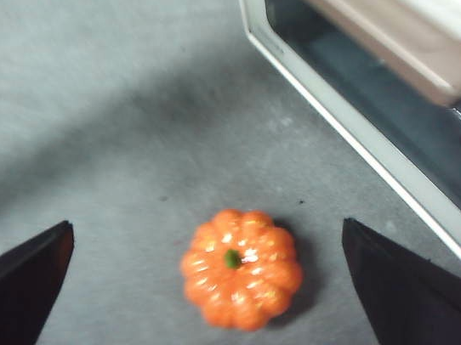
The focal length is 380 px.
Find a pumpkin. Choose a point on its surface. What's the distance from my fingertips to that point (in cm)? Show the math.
Where the fingertips would meet: pixel (210, 231), depth ≈ 12.3 cm
Pumpkin: pixel (241, 279), depth ≈ 25.4 cm
Ahead = object depth - fingertip depth = 25.4 - 12.3 = 13.1 cm
Right of the fingertips ≈ 2.1 cm
Down from the fingertips ≈ 6.3 cm
Distance = √(ahead² + right² + down²) = √(13.1² + 2.1² + 6.3²) = 14.7 cm
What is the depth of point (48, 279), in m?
0.11
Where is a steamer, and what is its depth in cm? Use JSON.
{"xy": [337, 115], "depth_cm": 31.2}
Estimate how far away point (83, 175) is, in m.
0.38
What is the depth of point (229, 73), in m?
0.40
